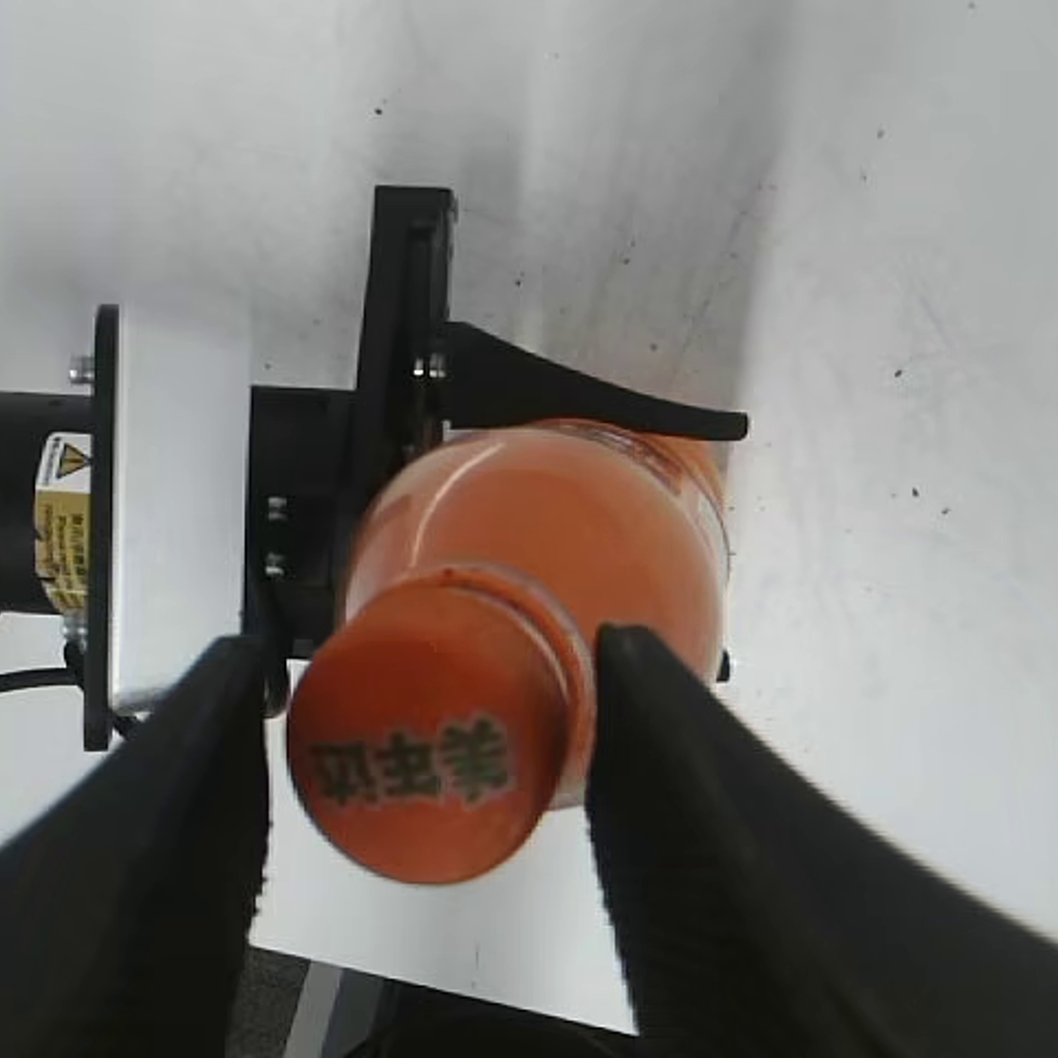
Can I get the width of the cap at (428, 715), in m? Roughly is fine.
0.03 metres.
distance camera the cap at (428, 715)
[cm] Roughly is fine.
11 centimetres.
